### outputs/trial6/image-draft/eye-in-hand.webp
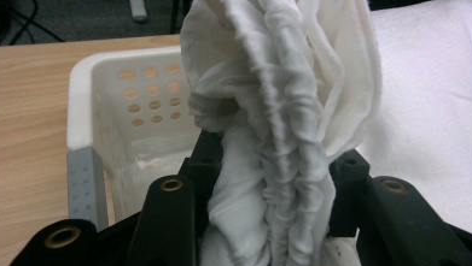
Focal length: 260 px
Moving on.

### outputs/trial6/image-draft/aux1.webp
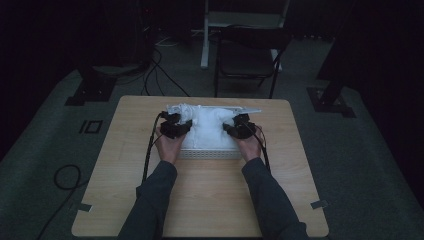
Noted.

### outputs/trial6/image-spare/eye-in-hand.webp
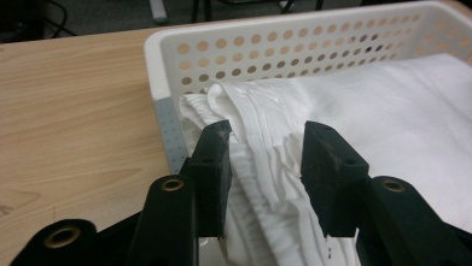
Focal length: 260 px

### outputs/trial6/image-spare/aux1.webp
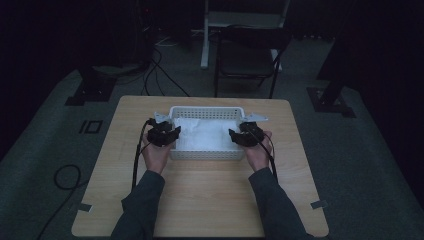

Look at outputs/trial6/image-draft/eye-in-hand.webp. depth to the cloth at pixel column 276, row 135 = 67 millimeters.
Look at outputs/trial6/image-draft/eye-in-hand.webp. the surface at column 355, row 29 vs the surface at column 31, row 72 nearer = The surface at column 355, row 29.
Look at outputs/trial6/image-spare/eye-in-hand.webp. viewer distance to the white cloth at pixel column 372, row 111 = 180 millimeters.
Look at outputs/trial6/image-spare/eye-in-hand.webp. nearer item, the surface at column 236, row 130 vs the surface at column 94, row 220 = The surface at column 236, row 130.
